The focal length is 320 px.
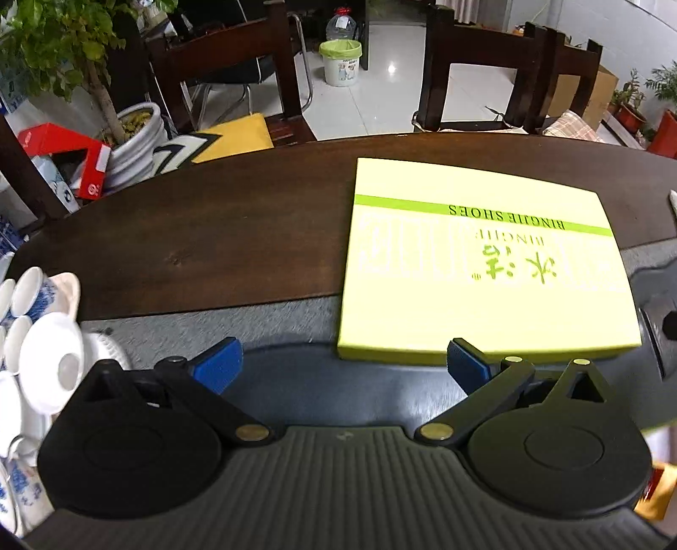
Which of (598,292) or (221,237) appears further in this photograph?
(221,237)

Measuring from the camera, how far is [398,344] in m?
0.206

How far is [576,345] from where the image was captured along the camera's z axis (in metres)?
0.195

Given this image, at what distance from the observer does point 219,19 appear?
3.056 ft

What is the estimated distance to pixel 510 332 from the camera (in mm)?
207

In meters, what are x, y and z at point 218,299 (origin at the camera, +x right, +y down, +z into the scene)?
(-0.109, 0.029, 0.260)

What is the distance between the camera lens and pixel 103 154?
697 mm

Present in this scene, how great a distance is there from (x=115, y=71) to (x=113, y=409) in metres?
1.220

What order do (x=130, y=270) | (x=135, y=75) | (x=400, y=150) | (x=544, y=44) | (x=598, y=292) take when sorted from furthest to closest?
(x=135, y=75) > (x=544, y=44) > (x=400, y=150) > (x=130, y=270) > (x=598, y=292)

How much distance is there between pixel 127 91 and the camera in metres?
0.857

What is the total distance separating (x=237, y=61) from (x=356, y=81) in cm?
162.5

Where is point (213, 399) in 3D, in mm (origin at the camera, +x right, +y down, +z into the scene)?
(-35, 35, 73)

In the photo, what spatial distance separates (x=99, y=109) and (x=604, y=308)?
4.545ft

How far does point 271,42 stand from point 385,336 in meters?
0.781

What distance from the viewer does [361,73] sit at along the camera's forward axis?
6.852ft

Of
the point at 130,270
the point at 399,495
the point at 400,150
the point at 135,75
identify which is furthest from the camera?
the point at 135,75

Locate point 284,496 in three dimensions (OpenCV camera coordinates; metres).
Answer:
(-0.010, 0.040, 0.043)

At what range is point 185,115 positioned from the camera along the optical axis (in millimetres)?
742

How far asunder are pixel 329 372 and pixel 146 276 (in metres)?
0.206

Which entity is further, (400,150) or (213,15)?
(213,15)

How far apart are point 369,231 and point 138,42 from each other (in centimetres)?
127.5

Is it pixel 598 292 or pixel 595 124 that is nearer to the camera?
pixel 598 292

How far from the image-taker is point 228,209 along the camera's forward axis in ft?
1.036
